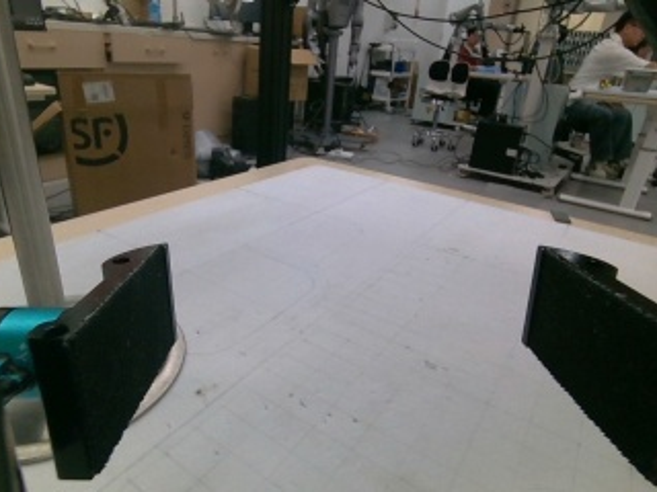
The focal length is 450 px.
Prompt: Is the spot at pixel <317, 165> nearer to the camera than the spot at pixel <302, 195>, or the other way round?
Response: spot at pixel <302, 195>

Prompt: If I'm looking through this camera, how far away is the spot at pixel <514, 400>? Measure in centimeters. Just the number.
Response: 27.4

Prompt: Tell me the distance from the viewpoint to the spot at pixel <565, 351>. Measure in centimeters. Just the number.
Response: 8.6

